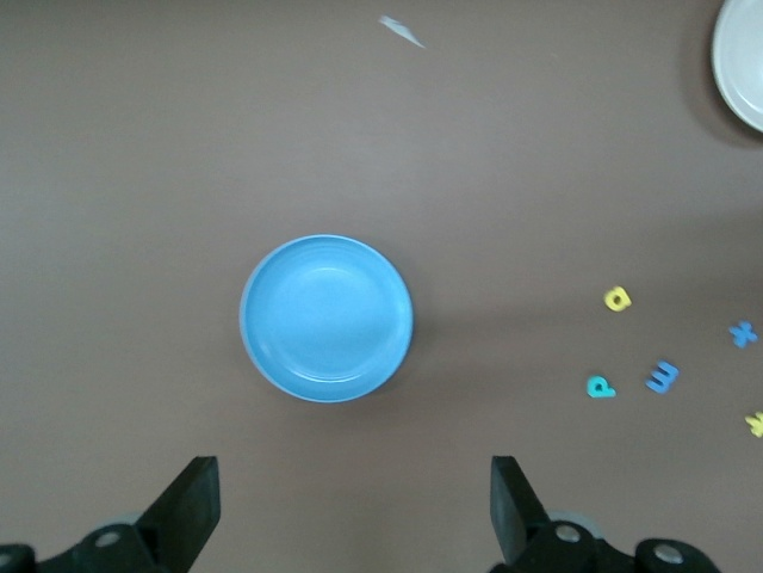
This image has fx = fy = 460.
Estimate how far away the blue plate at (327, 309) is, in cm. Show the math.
Real span ≈ 19.7 cm
Opposite edges: (240, 318), (411, 318)
Apparent span = 411 - 240 = 171 px
Depth = focal length × real span / apparent span = 460 × 19.7 / 171 = 53.0 cm
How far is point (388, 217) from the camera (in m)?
0.542
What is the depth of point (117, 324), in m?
0.559
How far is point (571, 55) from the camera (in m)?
0.518
